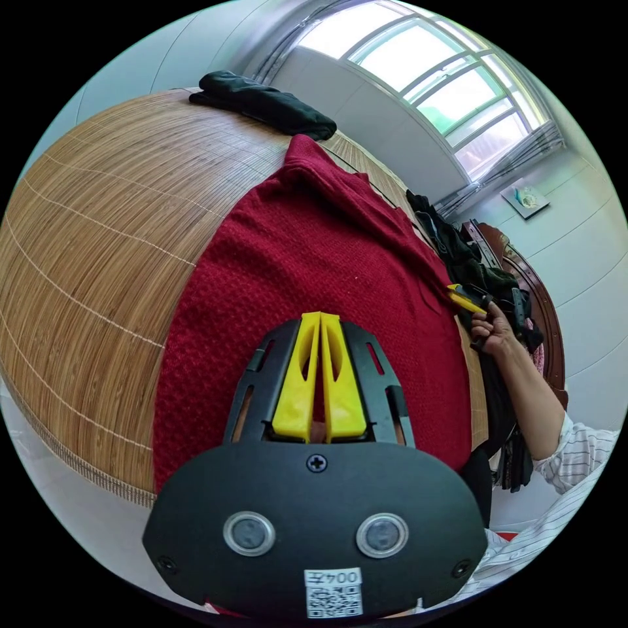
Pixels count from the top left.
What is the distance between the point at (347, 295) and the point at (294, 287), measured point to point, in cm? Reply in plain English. The actual distance between the point at (347, 295) and the point at (294, 287) is close to 6.7 cm.
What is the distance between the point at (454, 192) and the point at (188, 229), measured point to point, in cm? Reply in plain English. The actual distance between the point at (454, 192) and the point at (188, 229) is close to 263.7 cm.
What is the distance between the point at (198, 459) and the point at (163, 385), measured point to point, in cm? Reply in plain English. The actual distance between the point at (198, 459) and the point at (163, 385) is close to 6.3 cm.
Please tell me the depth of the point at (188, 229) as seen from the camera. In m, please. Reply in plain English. From the lens, the point at (188, 229) is about 0.130 m away.
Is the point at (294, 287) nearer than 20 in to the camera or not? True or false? true
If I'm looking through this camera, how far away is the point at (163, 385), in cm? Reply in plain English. Relative to the camera, the point at (163, 385) sits at a depth of 8.0 cm.
